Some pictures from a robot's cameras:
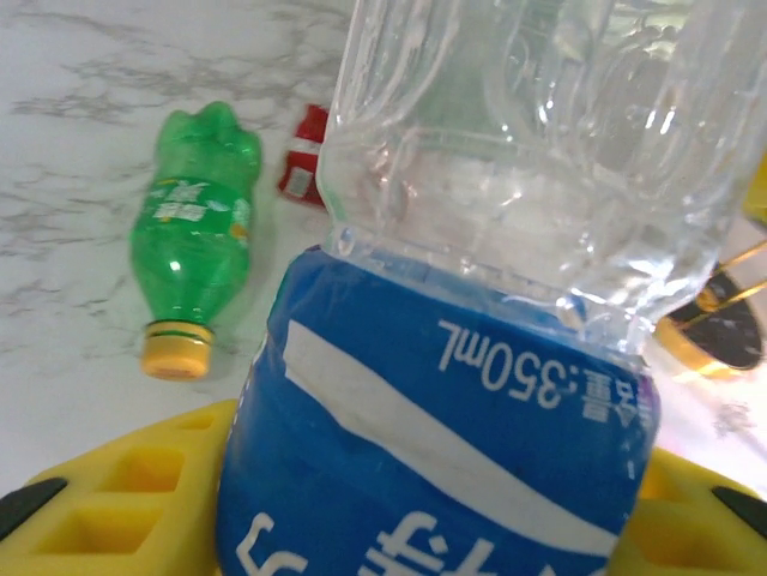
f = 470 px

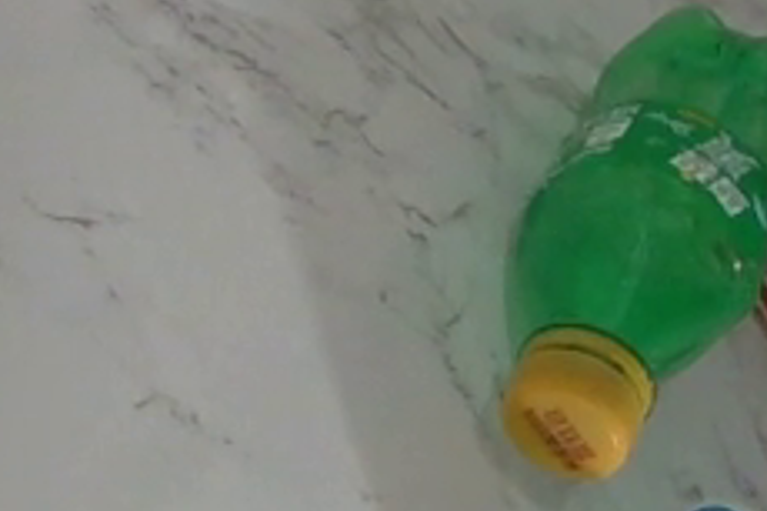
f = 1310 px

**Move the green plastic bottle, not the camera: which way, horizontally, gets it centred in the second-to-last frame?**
Right.

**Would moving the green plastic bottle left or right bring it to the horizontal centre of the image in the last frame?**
Left.

